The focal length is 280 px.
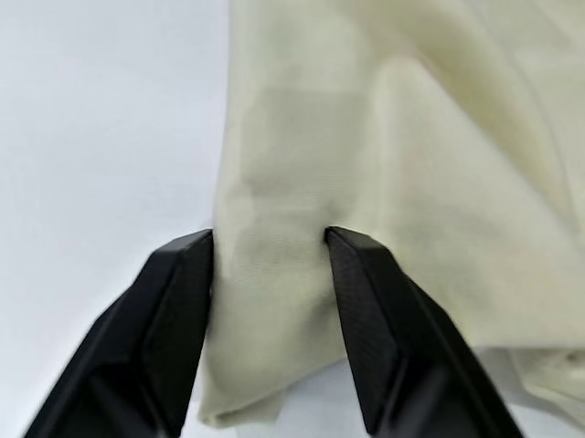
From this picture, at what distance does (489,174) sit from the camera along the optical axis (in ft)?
0.299

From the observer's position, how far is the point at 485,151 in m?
0.093

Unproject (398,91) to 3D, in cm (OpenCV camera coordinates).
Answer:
(3.9, -5.2, 10.1)

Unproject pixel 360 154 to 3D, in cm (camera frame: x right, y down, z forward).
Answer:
(2.5, -2.9, 10.1)

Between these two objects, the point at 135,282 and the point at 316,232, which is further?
the point at 316,232

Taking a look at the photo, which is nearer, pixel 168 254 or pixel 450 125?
pixel 168 254

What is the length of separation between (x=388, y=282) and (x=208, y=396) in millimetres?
64

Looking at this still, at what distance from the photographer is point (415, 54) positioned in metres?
0.104

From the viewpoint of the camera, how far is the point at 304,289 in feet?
0.287

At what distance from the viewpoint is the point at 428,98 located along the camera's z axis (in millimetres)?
98

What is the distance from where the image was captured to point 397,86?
0.102m

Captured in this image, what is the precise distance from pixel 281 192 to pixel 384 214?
1.49 inches

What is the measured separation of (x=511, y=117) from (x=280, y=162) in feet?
0.279

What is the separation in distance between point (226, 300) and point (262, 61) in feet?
0.274

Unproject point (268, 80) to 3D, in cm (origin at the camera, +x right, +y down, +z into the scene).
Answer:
(-0.8, -5.4, 9.8)

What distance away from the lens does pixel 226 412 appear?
8.5cm

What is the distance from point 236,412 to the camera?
8.7 centimetres

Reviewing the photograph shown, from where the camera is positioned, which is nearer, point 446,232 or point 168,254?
point 168,254

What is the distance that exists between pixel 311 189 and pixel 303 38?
5.7 cm

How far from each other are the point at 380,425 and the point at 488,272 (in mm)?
58

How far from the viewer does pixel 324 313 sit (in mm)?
90
